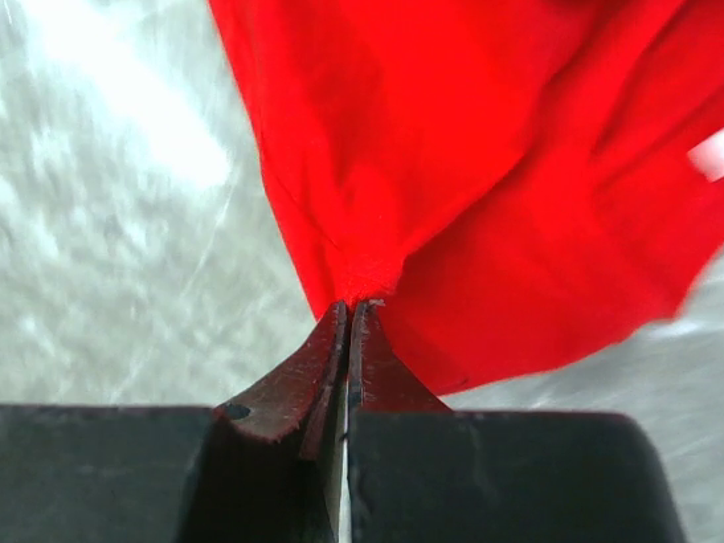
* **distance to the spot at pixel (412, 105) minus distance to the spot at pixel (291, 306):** -37 mm
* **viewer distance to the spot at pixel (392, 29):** 205 mm
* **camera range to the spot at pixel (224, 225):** 243 mm
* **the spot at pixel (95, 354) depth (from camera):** 267 mm
